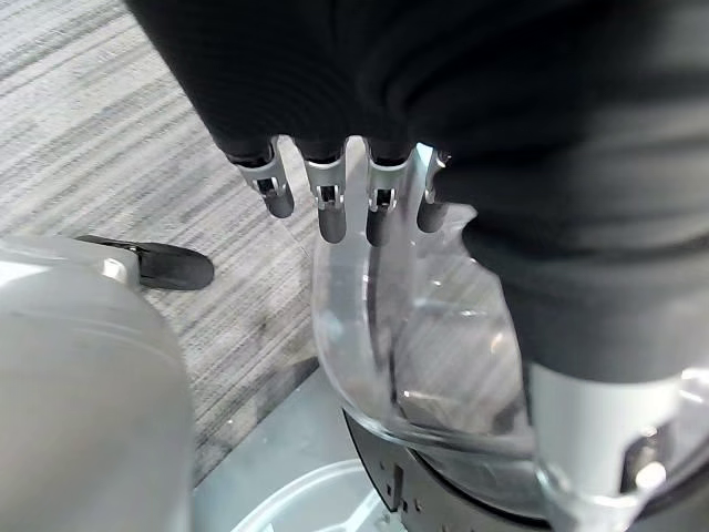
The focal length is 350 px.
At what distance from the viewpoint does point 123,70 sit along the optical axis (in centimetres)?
44.1

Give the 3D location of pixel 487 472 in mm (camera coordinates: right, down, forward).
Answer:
(75, 111, 207)

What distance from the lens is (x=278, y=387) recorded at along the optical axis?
1.914 feet

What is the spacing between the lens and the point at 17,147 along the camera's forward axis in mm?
403

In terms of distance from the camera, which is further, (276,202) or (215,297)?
(215,297)

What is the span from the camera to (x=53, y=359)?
170 millimetres

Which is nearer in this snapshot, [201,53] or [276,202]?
[201,53]

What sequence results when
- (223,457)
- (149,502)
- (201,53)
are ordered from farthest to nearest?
1. (223,457)
2. (149,502)
3. (201,53)

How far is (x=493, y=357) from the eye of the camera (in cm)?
20.3

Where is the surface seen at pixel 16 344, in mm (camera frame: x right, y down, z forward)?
(-170, 29, 169)

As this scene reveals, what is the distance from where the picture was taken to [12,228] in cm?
41.0

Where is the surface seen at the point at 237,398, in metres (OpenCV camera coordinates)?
(-0.200, 0.181, 0.556)

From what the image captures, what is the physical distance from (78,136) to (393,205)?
47.5cm

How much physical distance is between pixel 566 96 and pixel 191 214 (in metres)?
0.532

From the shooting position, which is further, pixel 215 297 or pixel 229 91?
pixel 215 297

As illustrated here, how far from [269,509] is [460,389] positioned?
32.1cm

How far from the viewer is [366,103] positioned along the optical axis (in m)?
0.066

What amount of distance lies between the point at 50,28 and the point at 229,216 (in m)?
0.290

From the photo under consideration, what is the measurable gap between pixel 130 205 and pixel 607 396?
0.547 meters

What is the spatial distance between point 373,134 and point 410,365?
0.189m

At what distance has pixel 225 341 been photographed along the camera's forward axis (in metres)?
0.538

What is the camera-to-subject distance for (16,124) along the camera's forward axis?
40.1 centimetres

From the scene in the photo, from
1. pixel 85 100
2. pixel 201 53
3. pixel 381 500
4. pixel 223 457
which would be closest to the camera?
pixel 201 53
